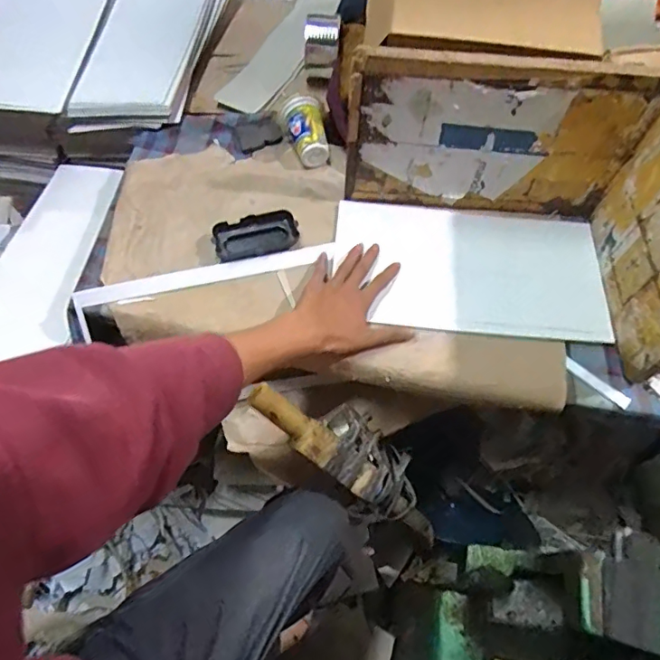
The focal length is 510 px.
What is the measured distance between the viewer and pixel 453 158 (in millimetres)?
658

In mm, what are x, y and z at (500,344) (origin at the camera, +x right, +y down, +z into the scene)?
(212, 19, 639)

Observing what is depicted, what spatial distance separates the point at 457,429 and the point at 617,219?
646 millimetres

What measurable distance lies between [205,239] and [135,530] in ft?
2.583

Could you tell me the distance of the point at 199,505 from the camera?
1.183 m

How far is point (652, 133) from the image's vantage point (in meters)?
0.599

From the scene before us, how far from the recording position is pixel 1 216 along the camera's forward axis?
4.456 feet

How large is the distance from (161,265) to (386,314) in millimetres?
299

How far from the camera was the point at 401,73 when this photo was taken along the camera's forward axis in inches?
22.30

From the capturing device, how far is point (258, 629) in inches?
21.15

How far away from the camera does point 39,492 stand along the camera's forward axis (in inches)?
10.41

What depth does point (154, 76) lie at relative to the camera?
4.190ft

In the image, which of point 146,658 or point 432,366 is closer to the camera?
point 146,658

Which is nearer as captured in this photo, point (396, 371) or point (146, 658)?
point (146, 658)

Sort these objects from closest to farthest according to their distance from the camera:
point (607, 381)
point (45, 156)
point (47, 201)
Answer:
point (607, 381) → point (47, 201) → point (45, 156)

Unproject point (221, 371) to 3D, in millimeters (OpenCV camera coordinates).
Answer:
(-92, 35, 433)

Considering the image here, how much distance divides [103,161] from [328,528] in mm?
671

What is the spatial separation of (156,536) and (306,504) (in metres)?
0.717

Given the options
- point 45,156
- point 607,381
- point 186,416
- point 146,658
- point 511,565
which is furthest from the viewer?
point 45,156

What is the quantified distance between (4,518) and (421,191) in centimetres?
60.7

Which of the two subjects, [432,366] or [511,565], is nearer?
[432,366]

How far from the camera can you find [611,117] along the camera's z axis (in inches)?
23.54

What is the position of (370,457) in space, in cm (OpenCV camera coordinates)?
(5.0, 15.8, 63.9)
